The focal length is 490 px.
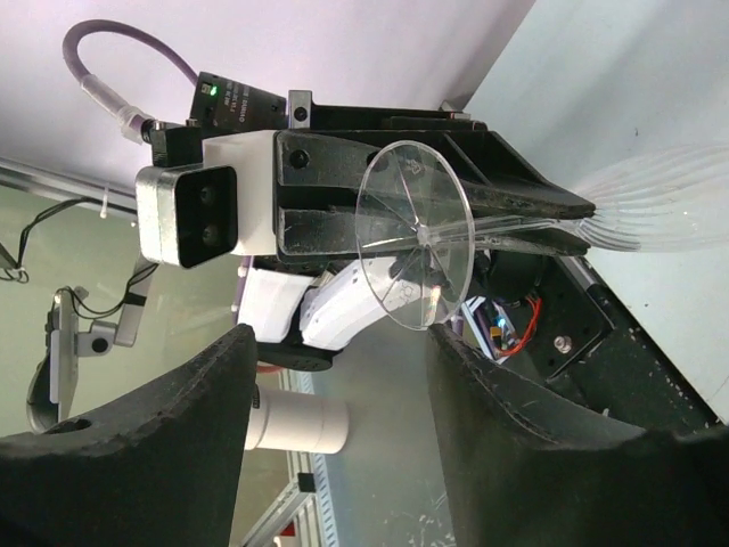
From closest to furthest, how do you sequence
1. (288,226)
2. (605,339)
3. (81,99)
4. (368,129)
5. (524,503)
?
(524,503), (288,226), (368,129), (605,339), (81,99)

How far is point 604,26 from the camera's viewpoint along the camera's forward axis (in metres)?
0.461

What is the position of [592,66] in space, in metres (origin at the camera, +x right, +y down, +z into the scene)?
(0.211, -0.192, 0.462)

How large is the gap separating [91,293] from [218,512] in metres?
0.755

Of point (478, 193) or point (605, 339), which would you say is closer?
point (478, 193)

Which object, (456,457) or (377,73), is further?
(377,73)

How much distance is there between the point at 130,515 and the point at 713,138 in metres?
0.419

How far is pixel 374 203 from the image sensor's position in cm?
19.0

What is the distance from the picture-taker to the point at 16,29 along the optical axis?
507 mm

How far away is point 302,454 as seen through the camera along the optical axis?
2.555 feet

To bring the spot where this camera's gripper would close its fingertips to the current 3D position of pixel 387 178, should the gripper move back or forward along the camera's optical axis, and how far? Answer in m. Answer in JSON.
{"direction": "forward", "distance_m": 0.036}

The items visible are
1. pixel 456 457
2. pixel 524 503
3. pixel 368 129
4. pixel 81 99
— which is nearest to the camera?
pixel 524 503

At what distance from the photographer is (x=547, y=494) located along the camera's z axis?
60 millimetres

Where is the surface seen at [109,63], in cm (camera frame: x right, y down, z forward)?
(-29.5, -24.4, 55.1)

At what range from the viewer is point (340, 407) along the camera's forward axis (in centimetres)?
68.2

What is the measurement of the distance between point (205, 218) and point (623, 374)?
316 mm

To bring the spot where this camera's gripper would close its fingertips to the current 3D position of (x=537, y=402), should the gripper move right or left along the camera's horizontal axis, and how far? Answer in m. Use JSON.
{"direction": "right", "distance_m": 0.038}

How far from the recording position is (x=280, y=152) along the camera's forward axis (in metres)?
0.198

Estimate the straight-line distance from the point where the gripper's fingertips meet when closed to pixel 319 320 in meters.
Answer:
0.366

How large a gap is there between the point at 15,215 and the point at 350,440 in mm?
544

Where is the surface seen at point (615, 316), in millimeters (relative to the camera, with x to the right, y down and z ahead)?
(190, 32, 380)

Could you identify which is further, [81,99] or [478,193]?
[81,99]

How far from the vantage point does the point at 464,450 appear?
0.331 ft

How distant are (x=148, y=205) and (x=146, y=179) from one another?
0.010 meters

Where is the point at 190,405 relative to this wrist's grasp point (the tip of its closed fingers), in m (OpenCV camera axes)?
(-0.023, 0.005, -0.064)

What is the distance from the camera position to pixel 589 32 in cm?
47.6

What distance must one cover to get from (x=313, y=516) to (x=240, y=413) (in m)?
0.654
